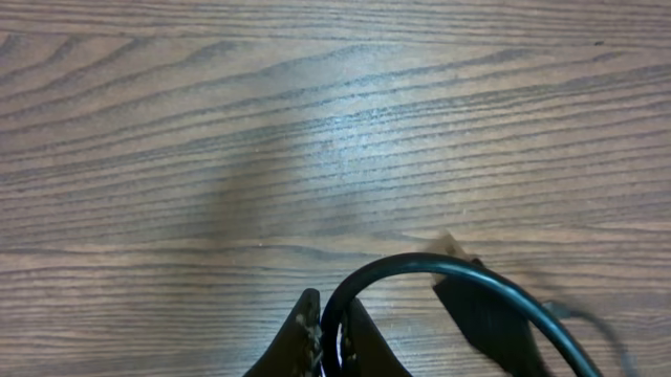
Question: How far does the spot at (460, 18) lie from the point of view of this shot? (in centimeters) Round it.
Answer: Somewhere near 21 cm.

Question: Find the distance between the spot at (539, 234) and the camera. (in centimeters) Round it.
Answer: Depth: 24 cm.

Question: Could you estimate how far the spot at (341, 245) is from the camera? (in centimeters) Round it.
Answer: Roughly 22 cm.

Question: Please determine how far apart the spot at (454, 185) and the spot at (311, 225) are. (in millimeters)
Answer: Just about 97 mm.

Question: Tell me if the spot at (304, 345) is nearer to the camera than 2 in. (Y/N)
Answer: N.

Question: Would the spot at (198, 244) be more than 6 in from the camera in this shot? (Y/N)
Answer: Y.

